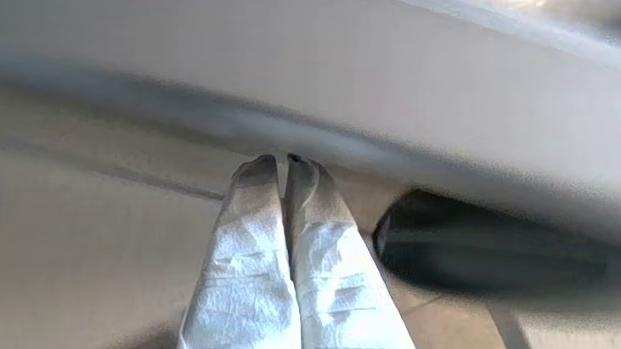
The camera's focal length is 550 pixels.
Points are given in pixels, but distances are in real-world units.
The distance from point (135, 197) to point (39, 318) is one hundred three millimetres.
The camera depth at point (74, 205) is three hundred forty-eight millimetres.
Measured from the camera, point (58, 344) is three hundred thirty-eight millimetres away.
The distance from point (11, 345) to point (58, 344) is thirty-one millimetres.
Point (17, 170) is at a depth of three hundred forty millimetres.
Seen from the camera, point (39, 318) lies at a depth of three hundred thirty-six millimetres.
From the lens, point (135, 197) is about three hundred fifty-eight millimetres away.
